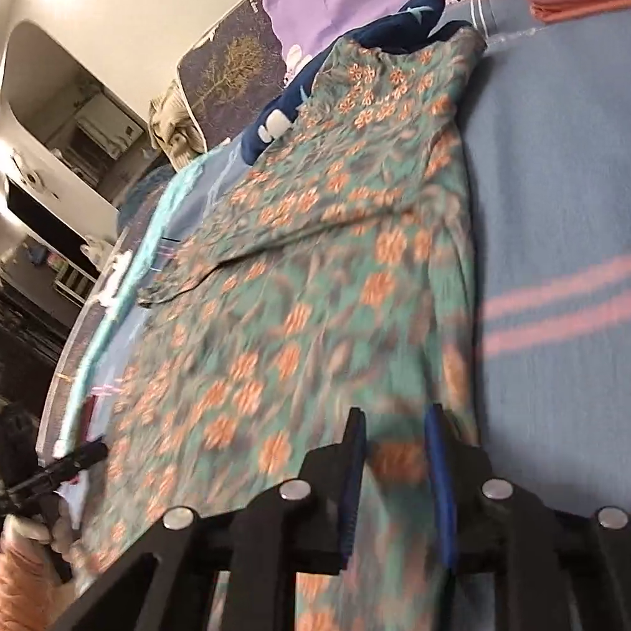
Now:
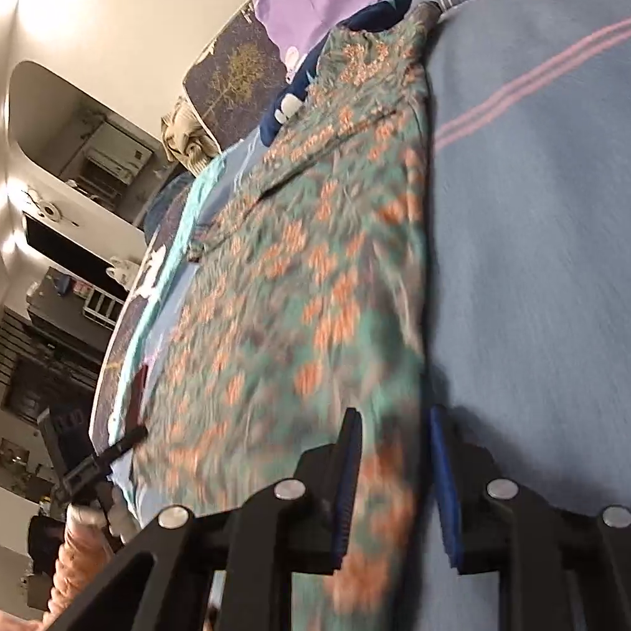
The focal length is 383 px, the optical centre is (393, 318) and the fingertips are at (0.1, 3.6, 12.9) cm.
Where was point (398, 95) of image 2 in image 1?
[421, 183]
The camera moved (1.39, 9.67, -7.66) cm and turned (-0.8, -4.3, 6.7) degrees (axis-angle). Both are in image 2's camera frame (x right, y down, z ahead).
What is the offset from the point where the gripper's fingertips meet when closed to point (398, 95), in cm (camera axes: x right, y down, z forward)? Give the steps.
Same point in image 1: (421, 183)
Lens distortion: too large to triangulate
Depth by eye ≈ 23.6 cm
Right of the camera ≈ 0.4 cm
Down from the camera ≈ -15.7 cm
Offset = (right, down, depth) - fingertips = (0.4, -15.7, 23.6) - (0.1, 3.6, 12.9) = (0.3, -19.3, 10.7) cm
Between the fingers? no
